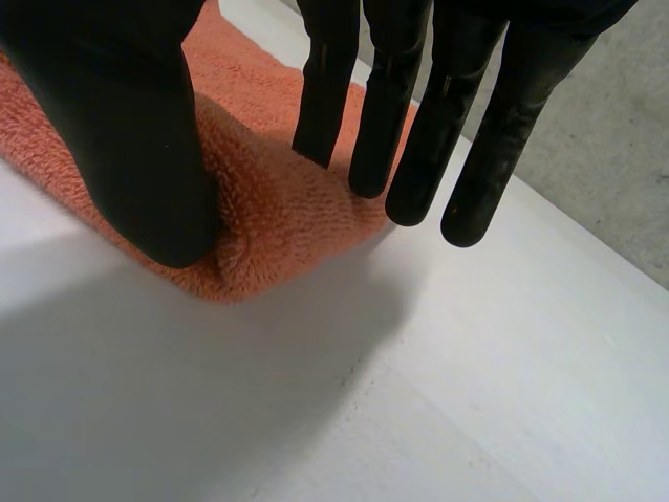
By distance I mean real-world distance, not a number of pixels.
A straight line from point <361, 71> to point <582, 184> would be 35.1 centimeters long.
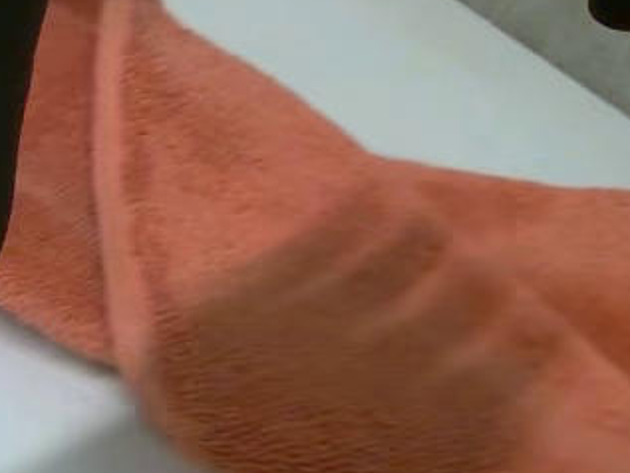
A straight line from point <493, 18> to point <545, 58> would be 6.0 centimeters long.
